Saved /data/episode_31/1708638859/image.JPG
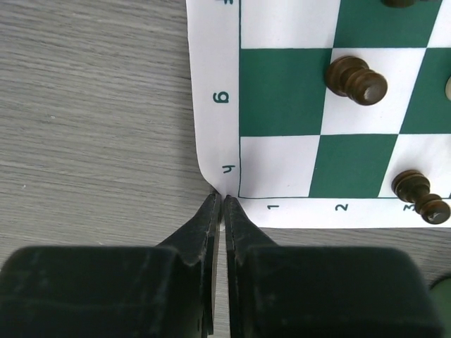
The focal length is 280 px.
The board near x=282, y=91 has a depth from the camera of 119 mm.
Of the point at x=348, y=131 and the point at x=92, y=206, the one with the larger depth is the point at x=92, y=206.
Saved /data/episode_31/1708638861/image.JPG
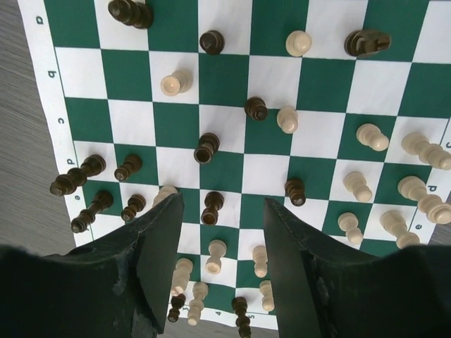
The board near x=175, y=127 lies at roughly 221 mm from the camera.
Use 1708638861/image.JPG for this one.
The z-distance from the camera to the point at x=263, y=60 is 194 mm.
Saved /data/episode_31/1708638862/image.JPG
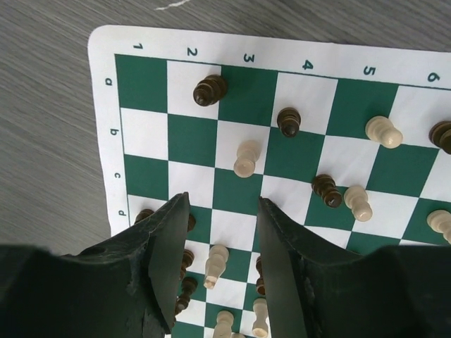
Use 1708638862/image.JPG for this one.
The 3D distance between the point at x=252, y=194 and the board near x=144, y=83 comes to 112 mm.
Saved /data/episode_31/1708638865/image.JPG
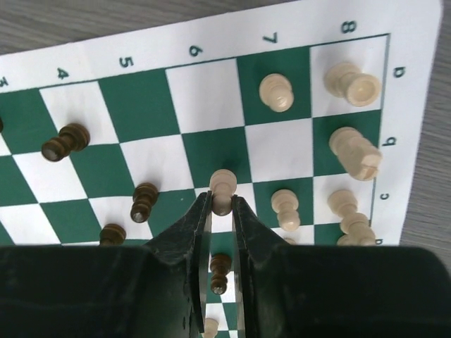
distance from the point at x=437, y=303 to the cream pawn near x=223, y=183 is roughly 126 mm
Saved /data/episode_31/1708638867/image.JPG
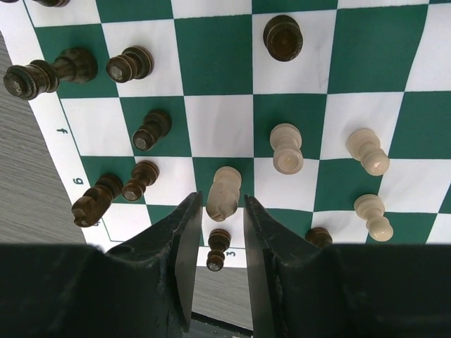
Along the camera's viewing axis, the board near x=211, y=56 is 136 mm out.
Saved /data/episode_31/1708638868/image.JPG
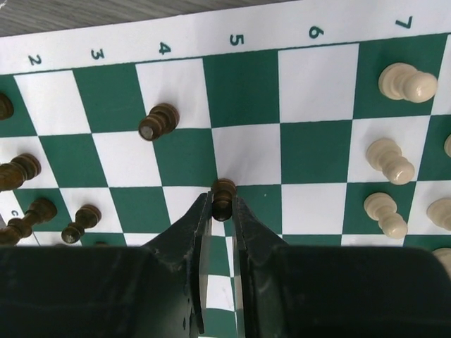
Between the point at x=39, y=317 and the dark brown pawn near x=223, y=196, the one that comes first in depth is the point at x=39, y=317.
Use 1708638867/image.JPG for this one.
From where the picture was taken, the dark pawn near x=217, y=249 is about 182 mm away.
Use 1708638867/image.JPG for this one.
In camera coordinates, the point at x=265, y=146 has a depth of 156 mm.
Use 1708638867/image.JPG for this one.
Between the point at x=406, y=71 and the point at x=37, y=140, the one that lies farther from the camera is the point at x=37, y=140.
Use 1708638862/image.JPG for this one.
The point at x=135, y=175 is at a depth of 224 mm.
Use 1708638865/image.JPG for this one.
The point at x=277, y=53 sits 137 mm from the camera.
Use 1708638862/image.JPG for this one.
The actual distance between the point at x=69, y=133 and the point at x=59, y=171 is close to 39 mm.
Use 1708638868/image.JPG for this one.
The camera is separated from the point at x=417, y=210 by 158 mm.
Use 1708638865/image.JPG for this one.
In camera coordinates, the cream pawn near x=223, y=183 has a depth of 154 mm.
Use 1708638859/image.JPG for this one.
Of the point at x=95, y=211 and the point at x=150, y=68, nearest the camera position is the point at x=150, y=68.
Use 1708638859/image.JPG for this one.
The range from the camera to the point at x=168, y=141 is 133 mm.
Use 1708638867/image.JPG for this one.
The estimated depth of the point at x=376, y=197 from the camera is 162 mm.
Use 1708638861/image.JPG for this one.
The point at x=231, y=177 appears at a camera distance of 234 mm.
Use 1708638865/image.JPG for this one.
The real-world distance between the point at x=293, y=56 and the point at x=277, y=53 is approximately 8 mm.
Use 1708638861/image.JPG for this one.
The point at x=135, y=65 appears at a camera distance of 205 mm.
